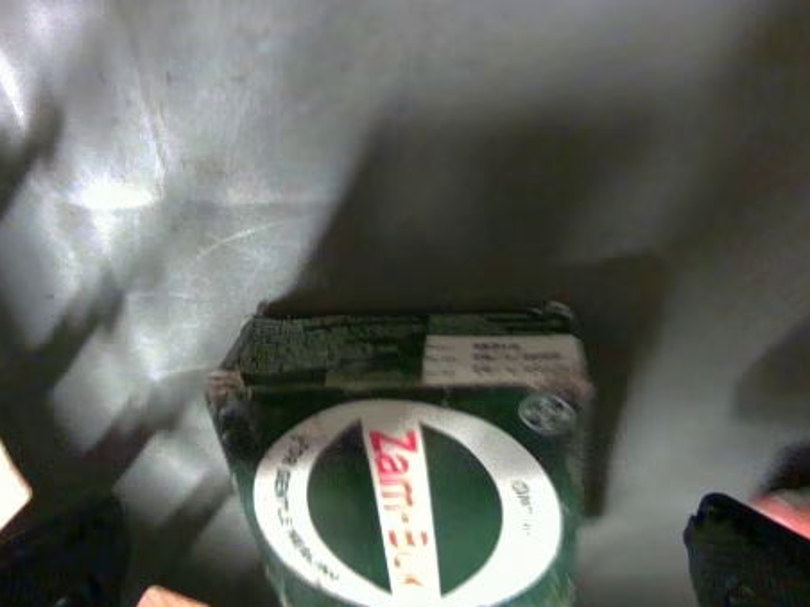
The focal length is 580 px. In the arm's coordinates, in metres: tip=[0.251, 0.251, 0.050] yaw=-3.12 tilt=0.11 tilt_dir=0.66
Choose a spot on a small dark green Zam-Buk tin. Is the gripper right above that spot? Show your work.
Small dark green Zam-Buk tin: pixel (400, 419)
Where the gripper would land: (401, 493)
Gap right in the image ~ -0.001 m
Gap up in the image ~ 0.017 m
Image right, in the arm's axes = (cos(yaw), sin(yaw)) = (cos(-3.12), sin(-3.12)) = (-1.000, -0.022)
Image up, in the arm's axes = (-sin(yaw), cos(yaw)) = (0.022, -1.000)
Move = gap right * image right + gap up * image up = -0.001 * (-1.000, -0.022) + 0.017 * (0.022, -1.000) = (0.001, -0.017) m
New position = tip + move = (0.251, 0.251) + (0.001, -0.017) = (0.252, 0.234) m
Distance to move = sqrt(0.001**2 + (-0.017)**2) = 0.017 m
Lined up (within 0.02 m)? 0.017 < 0.02, so yes
